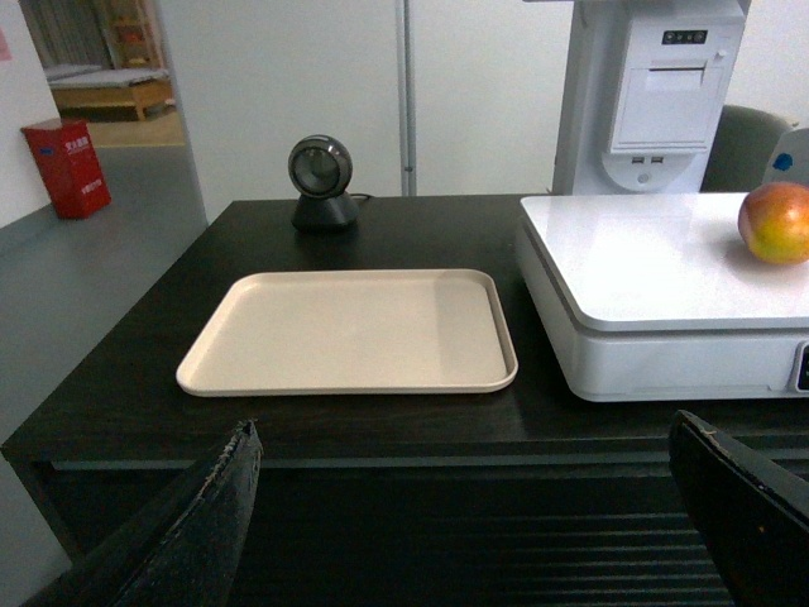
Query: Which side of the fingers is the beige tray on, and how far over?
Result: Left: 76 millimeters
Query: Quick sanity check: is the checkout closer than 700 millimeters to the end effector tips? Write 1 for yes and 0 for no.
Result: 1
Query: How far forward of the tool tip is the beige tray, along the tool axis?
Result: Approximately 361 millimeters
